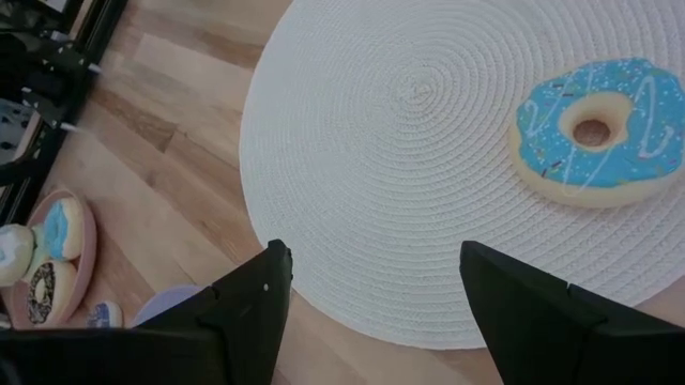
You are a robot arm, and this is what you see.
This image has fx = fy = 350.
As the camera sees it, are both 'the gripper isn't right of the large blue-iced donut located at (617, 97)' and 'the large blue-iced donut located at (617, 97) isn't left of the gripper' true? Answer: yes
Drag the large blue-iced donut located at (617, 97) horizontally toward the nearest side edge of the frame. Which of its sides is at the back, right or left? Answer: left
